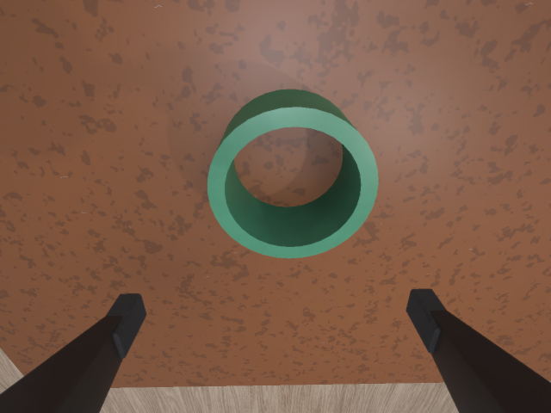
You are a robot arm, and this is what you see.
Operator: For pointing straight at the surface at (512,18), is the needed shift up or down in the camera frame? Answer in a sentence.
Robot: It's up.
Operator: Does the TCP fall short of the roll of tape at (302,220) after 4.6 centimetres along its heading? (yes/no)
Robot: yes
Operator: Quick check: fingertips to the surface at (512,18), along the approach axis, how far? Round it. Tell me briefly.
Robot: About 11 centimetres, forward only.
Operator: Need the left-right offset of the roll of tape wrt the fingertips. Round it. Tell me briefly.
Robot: 2 centimetres right or so.
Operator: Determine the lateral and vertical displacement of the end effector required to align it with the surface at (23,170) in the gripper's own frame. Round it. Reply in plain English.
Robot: 18 centimetres left and 1 centimetre up to line up with the surface at (23,170).
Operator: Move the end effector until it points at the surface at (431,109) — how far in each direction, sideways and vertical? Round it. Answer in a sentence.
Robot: Adjust 10 centimetres right and 5 centimetres up.
